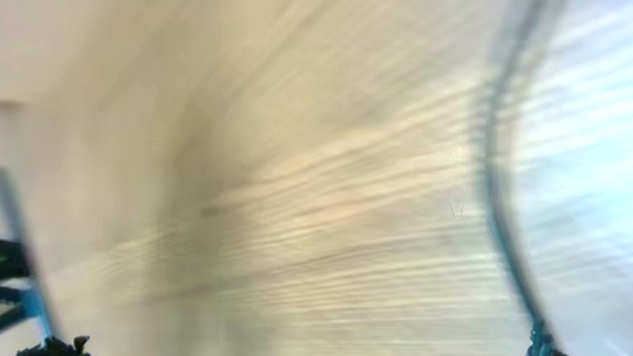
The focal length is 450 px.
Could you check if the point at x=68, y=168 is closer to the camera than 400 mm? No
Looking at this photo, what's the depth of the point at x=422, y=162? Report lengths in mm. Approximately 258 mm
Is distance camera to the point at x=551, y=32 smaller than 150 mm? No
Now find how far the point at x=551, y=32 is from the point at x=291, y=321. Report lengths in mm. Approximately 243 mm
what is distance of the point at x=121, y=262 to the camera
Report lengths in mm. Approximately 540 mm
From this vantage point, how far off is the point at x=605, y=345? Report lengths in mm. Approximately 192 mm
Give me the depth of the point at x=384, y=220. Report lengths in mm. Approximately 274 mm
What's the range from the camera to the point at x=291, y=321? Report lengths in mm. Approximately 327 mm
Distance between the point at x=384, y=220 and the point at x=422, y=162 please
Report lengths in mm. Approximately 42 mm
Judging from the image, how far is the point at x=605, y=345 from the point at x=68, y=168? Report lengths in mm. Approximately 720 mm
